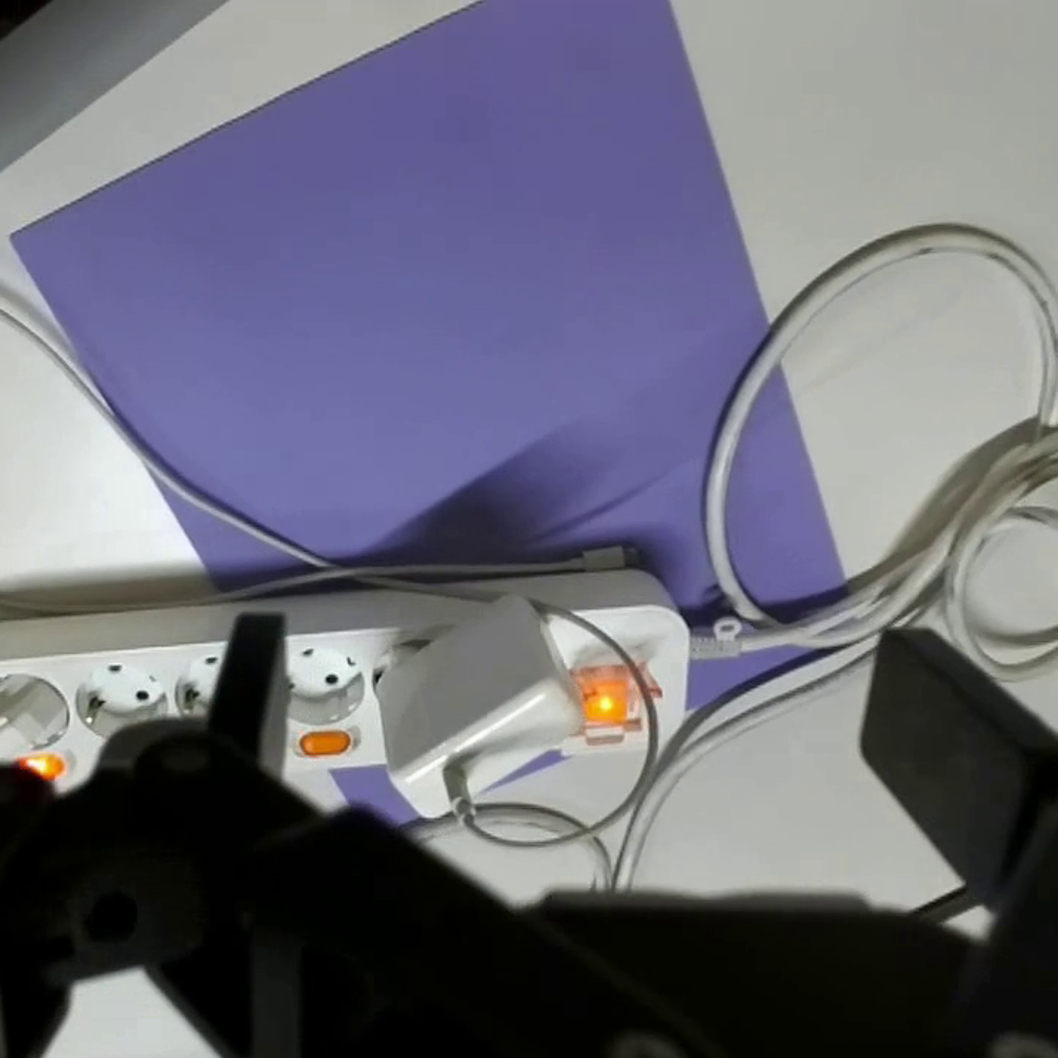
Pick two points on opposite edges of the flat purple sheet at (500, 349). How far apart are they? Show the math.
Real size ~ 24.3 cm
Edges: (204, 492), (741, 233)
Apparent size = sqrt((741 - 204)**2 + (492 - 233)**2) = 596 px
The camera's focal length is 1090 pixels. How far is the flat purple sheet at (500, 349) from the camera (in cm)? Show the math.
Depth = focal length * real size / apparent size = 1090 * 24.3 / 596 = 44.4 cm
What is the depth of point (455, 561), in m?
0.484
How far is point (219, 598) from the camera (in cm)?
48.0
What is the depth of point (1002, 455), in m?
0.478
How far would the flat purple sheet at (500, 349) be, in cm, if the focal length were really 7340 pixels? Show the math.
Depth = focal length * real size / apparent size = 7340 * 24.3 / 596 = 299.3 cm
